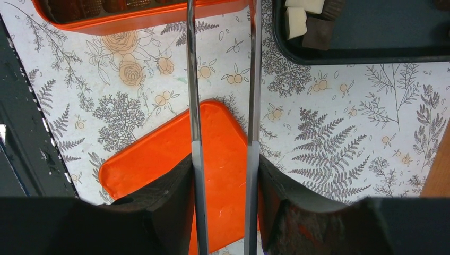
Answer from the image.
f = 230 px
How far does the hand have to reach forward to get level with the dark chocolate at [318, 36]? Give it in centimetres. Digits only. 13.2
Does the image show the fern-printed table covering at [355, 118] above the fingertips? yes
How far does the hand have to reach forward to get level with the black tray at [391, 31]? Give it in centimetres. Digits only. 15.2
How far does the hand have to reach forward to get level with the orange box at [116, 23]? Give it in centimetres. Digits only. 11.4
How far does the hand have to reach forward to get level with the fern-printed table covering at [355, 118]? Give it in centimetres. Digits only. 10.2
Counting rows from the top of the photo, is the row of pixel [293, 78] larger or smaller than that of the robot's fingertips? smaller
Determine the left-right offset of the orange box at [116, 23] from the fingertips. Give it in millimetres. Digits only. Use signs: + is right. -94
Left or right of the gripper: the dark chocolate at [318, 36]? right
